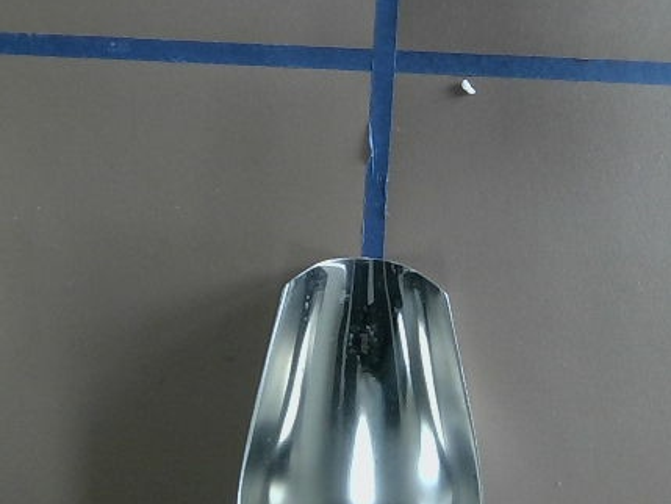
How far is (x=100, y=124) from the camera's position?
32.9cm

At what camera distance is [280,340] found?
305 millimetres

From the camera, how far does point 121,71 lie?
329 mm

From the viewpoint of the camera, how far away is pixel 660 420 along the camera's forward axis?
1.067 ft

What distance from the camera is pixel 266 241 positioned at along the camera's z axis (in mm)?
328

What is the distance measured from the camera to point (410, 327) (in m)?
0.32

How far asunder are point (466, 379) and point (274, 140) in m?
0.14

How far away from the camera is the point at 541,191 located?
0.33 metres

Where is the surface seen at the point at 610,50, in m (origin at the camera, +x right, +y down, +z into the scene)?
(0.124, -0.090, 0.323)

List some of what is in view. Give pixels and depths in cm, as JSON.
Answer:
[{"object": "shiny steel scoop", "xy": [360, 448], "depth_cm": 30.4}]

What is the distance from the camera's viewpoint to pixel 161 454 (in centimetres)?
33.1

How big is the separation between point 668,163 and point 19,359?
30.7 centimetres

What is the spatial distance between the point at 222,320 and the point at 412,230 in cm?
9.5

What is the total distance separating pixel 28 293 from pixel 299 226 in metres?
0.13

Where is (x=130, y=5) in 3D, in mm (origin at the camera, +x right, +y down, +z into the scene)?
(-93, -112, 328)
